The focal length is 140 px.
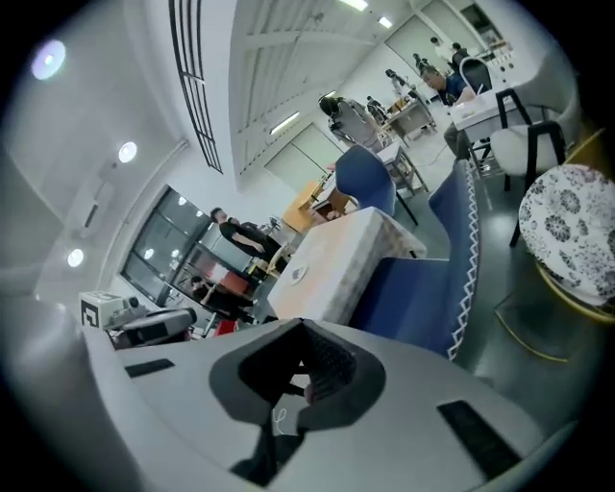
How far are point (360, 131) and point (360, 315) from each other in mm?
1919

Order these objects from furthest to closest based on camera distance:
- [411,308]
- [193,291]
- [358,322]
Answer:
[193,291], [358,322], [411,308]

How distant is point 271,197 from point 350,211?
3.016 metres

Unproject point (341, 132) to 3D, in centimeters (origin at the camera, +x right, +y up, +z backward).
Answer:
(46.0, 143.2, -147.6)

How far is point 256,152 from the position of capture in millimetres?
3837

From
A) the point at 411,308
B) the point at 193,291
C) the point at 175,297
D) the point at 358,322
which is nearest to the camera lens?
the point at 411,308

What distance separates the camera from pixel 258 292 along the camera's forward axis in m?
4.196

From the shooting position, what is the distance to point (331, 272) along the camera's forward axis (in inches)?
21.36

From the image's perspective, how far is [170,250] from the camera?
364.8 cm

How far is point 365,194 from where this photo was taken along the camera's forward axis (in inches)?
44.51

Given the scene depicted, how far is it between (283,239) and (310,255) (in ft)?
12.416

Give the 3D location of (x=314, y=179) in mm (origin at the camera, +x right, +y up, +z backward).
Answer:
(391, 2578, -5083)

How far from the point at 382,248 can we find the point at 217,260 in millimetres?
4800

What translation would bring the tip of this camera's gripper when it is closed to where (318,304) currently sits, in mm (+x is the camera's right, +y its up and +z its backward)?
(56, -139, -374)

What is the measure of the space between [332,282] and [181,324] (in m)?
0.438

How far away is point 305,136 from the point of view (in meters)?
4.492

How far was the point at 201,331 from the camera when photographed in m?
3.484

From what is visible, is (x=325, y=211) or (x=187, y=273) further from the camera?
(x=187, y=273)

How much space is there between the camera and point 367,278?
0.580m

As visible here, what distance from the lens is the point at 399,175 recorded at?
1194 millimetres

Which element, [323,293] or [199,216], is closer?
[323,293]

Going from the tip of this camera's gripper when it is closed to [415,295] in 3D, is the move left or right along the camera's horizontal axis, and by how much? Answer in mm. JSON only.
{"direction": "right", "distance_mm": 397}

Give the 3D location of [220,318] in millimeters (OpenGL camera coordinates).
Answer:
(-2679, -2247, -4022)

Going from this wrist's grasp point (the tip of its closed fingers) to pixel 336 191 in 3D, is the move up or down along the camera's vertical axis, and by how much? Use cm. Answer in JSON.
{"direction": "up", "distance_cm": 99.9}

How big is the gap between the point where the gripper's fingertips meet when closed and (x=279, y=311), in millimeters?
639

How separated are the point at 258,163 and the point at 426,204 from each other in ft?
15.928
